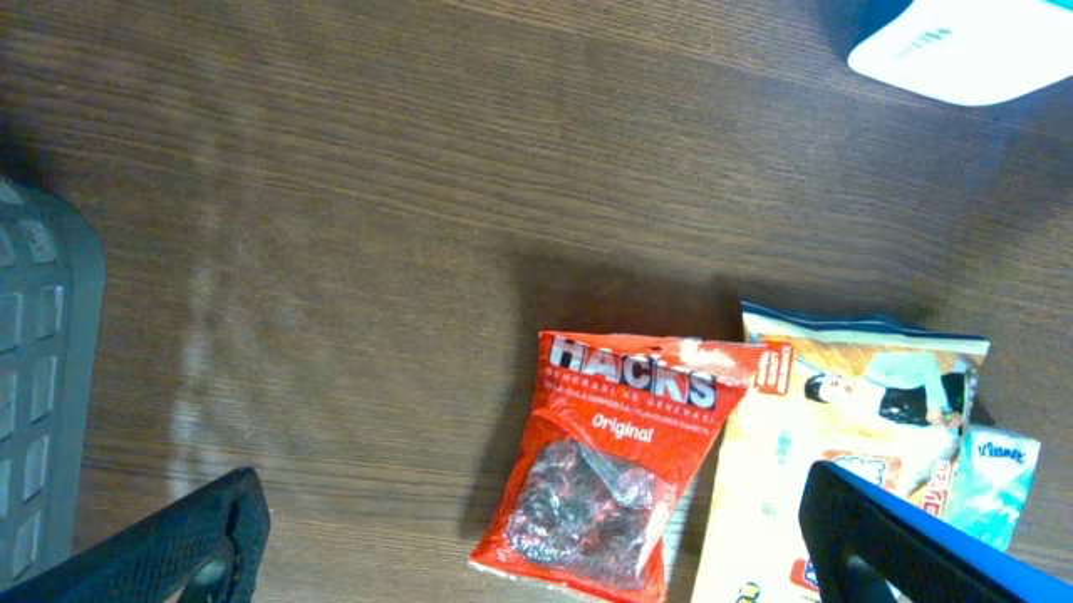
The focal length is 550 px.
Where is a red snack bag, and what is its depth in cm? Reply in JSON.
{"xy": [639, 394], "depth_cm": 27.5}
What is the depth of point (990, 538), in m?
0.307
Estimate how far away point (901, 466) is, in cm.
28.6
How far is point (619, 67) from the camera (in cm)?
28.2
